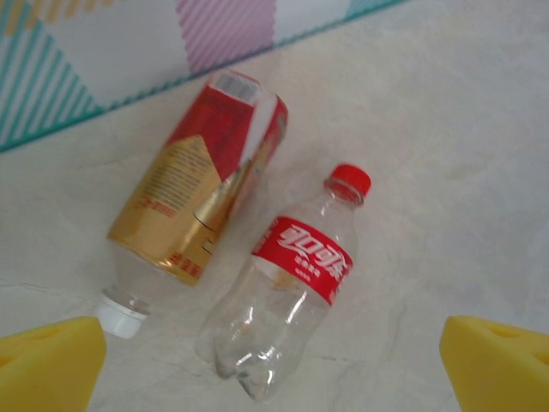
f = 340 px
Input: If the photo were rotated 90 degrees counterclockwise, would the white-capped bottle @ (198, 219) appear above or below the red-capped bottle @ (287, 296)?
Output: below
Input: Suppose the white-capped bottle @ (198, 219) leans over sideways onto the red-capped bottle @ (287, 296). Which side of the white-capped bottle @ (198, 219) should be propped, right or left, camera's view?
Output: right
